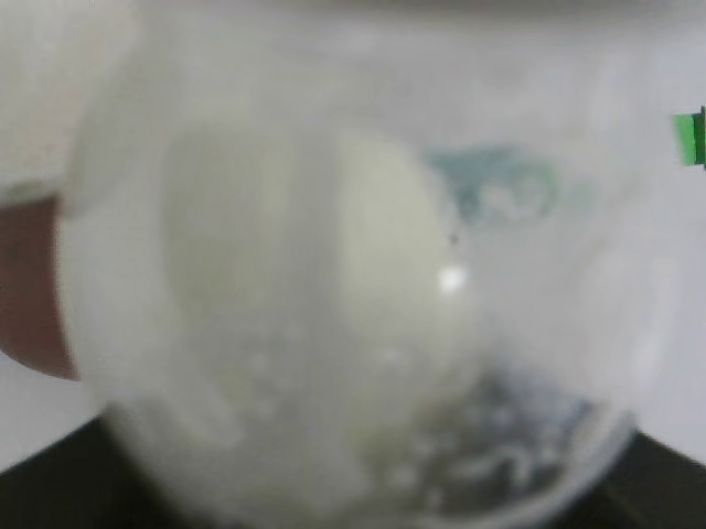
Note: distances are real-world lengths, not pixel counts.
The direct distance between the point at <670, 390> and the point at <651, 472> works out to 11.5 inches.
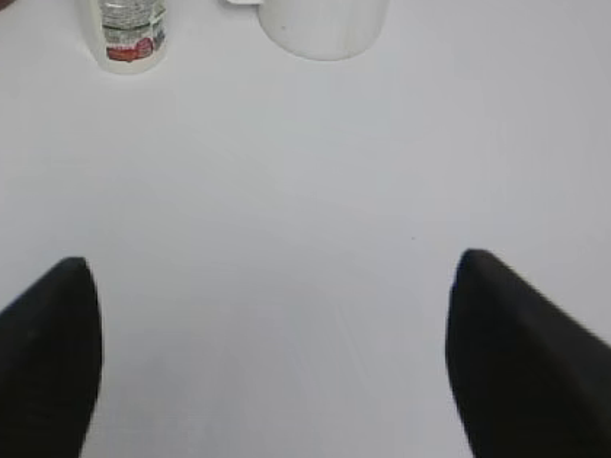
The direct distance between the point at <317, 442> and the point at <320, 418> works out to 0.4 inches.
